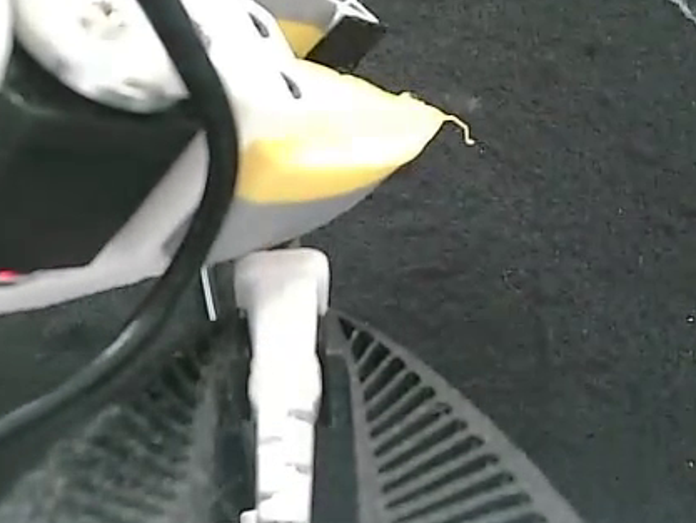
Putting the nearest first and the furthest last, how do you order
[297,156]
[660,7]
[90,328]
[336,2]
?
[297,156] < [336,2] < [90,328] < [660,7]

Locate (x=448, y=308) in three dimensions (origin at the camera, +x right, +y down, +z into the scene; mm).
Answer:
(31, 14, 233)

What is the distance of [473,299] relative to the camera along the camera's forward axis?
23.5 cm

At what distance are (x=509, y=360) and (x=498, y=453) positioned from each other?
0.139m

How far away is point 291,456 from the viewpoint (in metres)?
0.116

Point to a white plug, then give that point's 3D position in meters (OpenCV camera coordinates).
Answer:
[281,398], at (-0.010, 0.021, 0.118)

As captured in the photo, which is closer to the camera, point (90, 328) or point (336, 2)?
point (336, 2)

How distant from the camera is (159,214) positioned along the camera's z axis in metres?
0.094

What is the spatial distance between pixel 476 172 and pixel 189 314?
10.5 cm

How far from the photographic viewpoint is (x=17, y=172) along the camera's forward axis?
0.260 feet

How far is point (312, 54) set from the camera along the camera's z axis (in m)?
0.152

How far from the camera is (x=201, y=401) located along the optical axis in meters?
0.105

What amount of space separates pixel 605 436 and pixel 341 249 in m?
0.096

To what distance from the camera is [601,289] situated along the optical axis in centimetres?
24.5

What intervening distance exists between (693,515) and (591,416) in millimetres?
39

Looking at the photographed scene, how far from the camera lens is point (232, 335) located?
0.393 ft

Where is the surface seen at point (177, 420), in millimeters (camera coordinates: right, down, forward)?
(-23, 21, 101)

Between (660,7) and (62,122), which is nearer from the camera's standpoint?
(62,122)
